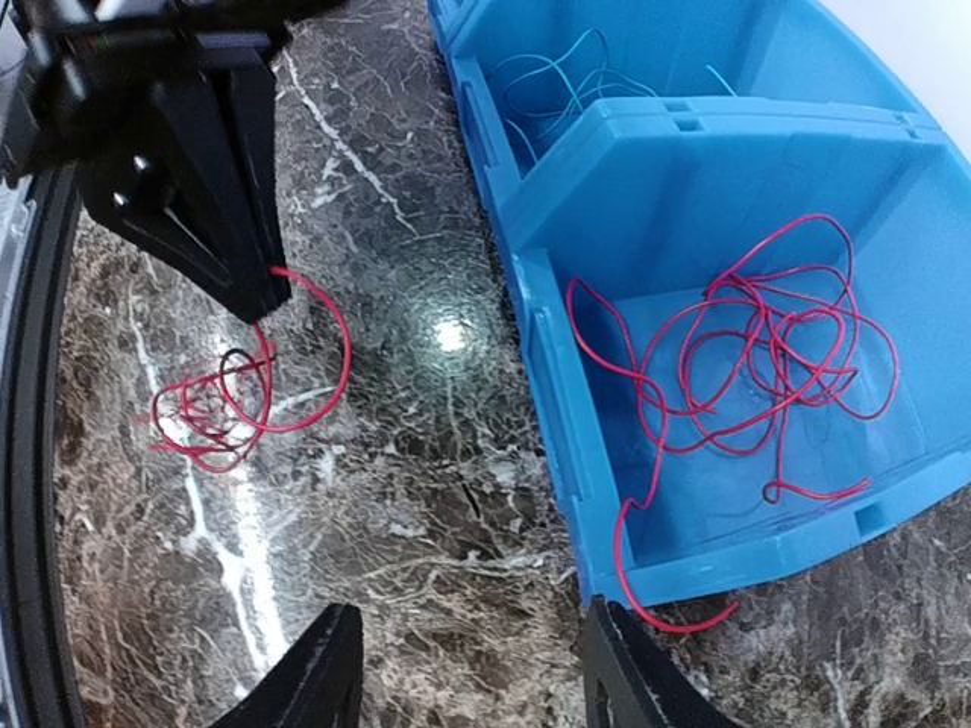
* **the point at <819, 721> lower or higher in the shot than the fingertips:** lower
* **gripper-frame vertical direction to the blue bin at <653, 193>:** up
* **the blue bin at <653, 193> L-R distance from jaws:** right by 6.9 cm
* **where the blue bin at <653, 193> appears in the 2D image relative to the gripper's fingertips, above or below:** above
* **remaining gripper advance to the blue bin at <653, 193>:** 13.4 cm
